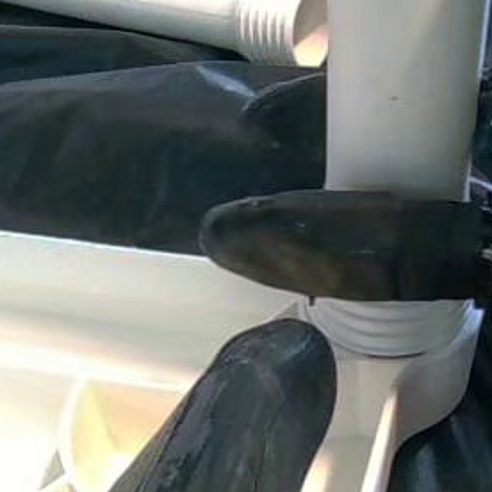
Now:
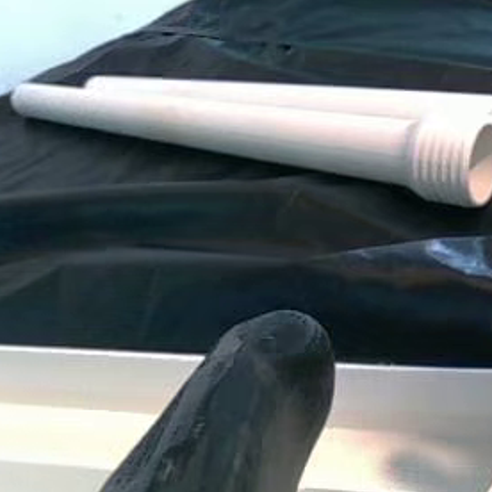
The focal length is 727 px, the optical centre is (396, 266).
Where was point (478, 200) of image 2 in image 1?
[304, 63]
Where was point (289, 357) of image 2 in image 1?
on the gripper
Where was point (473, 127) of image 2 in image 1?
out of view
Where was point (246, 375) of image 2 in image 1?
on the gripper
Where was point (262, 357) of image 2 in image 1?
on the gripper
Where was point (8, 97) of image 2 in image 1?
out of view
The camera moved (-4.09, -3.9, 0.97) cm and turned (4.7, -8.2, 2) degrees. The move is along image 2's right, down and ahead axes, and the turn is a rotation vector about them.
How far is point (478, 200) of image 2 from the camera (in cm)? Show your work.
In image 1: (304, 63)
Lens distortion: small
With the camera's turn undone = (304, 63) rotated by (-4.7, 8.2, -2) degrees = (404, 129)
Disparity in x = 404 − 478 = -74 px
Pixels from centre = 404 − 396 = 8 px
Depth = (focal length × move right − pixels from centre × move ahead) / disparity = (727 × (-4.09) − 8 × 0.97) / (-74) = (-2973.43 − 7.76) / (-74) = -2981.19 / (-74) = 40.3 cm
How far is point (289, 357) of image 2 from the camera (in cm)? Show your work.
In image 1: it moves with the camera, so can't triangulate
Depth by eye ≈ 8.6 cm
